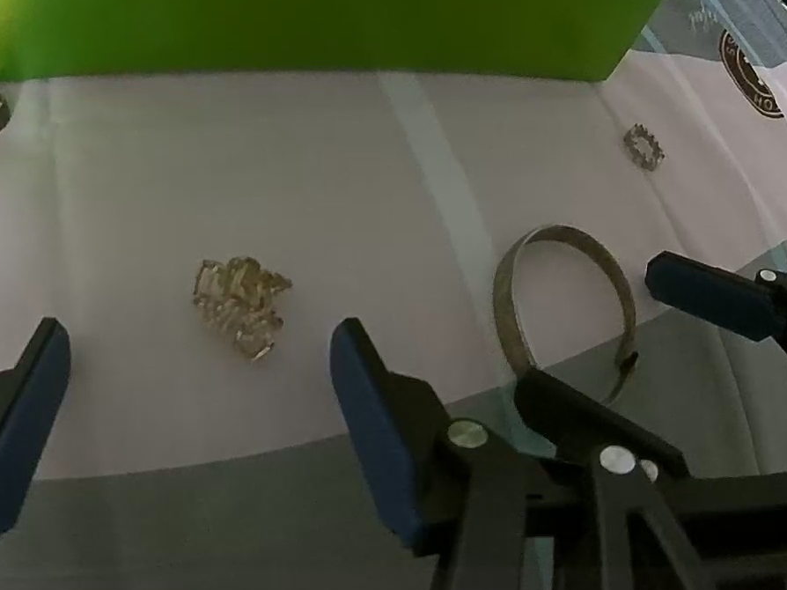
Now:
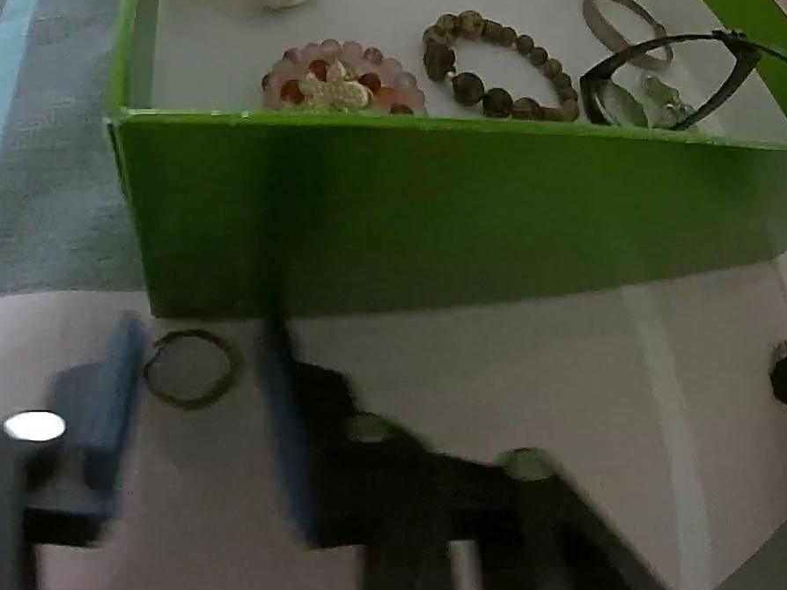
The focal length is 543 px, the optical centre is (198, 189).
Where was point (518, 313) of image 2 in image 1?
[258, 80]
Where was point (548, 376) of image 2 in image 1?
[287, 126]
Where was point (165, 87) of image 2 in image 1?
out of view
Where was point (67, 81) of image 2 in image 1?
out of view
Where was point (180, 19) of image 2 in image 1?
out of view
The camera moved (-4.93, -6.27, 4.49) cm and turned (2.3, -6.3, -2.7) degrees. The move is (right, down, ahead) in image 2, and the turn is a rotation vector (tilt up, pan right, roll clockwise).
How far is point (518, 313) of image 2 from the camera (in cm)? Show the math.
In image 1: (258, 80)
Lens distortion: too large to triangulate
Depth ≈ 13.2 cm
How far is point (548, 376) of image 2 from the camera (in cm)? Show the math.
In image 1: (287, 126)
Lens distortion: too large to triangulate
Depth ≈ 12.0 cm
